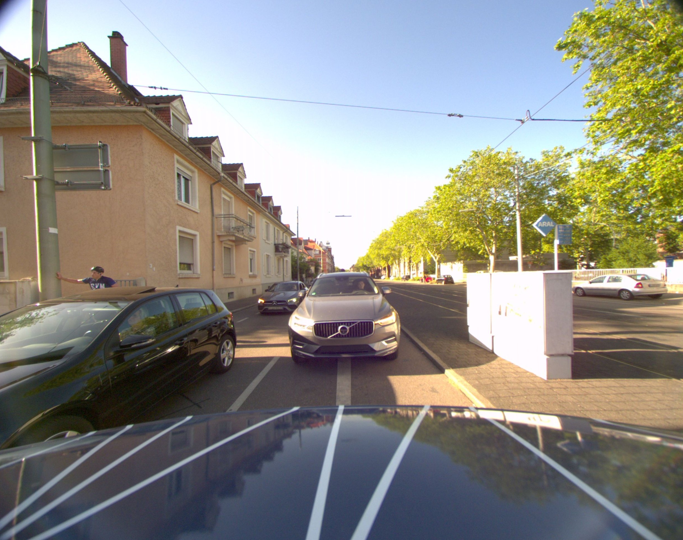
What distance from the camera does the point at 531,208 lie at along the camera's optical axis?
85.3 feet

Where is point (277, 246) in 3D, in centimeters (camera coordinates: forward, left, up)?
(2716, 681, 247)

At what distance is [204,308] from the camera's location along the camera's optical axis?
410 cm

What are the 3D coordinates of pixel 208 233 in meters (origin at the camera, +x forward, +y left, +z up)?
(13.73, 7.17, 1.96)

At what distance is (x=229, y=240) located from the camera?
1491cm

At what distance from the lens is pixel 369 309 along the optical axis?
4574 mm

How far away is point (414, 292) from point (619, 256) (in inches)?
717

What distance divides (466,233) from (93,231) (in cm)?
3427

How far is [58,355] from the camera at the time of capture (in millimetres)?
3062

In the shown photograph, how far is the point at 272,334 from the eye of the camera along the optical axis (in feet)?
24.8

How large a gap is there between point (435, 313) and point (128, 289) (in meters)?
11.4

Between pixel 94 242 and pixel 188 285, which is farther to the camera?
pixel 188 285

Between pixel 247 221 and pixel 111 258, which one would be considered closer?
pixel 111 258

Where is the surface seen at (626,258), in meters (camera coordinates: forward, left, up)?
(21.25, -23.89, 0.91)

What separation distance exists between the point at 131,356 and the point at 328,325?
7.63ft

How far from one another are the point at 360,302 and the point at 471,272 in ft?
145

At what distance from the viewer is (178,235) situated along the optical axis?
11483 mm

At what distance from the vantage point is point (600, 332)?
6183 mm

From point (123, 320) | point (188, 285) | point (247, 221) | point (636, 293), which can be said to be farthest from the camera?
point (247, 221)

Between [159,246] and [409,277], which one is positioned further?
[409,277]

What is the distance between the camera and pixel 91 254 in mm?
9260

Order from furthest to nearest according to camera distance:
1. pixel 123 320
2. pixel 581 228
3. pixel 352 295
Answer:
pixel 581 228 > pixel 352 295 > pixel 123 320

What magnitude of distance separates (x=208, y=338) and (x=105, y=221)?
8.96 m
